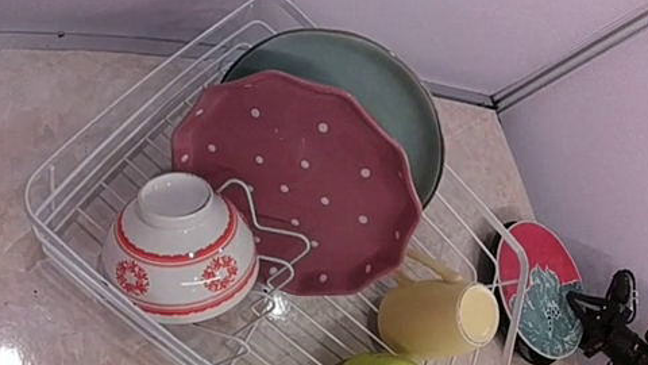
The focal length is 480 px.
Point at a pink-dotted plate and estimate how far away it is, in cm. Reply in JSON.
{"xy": [328, 177], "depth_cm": 34.1}
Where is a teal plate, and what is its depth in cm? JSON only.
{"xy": [343, 60], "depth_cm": 32.6}
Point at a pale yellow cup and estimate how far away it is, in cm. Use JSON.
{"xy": [446, 317], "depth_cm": 40.6}
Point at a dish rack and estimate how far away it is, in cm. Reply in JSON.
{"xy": [269, 356], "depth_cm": 41.2}
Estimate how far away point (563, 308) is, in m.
0.69
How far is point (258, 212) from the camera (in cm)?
36.7
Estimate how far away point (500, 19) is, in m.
0.61
